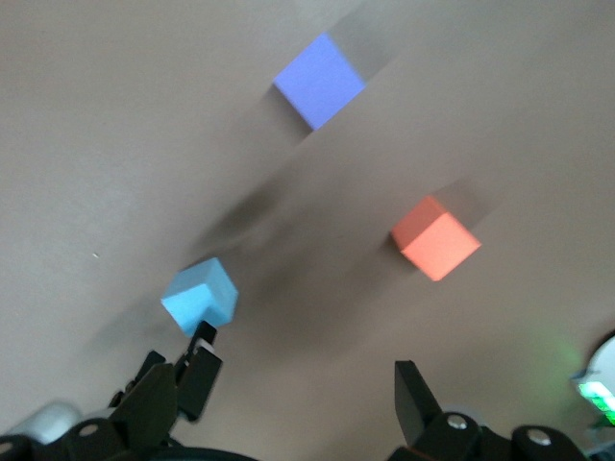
required jaw opening for the blue block seen at (x=201, y=296) = 3.2 in
nearer the camera, the purple block seen at (x=318, y=80) or the orange block seen at (x=436, y=238) = the purple block
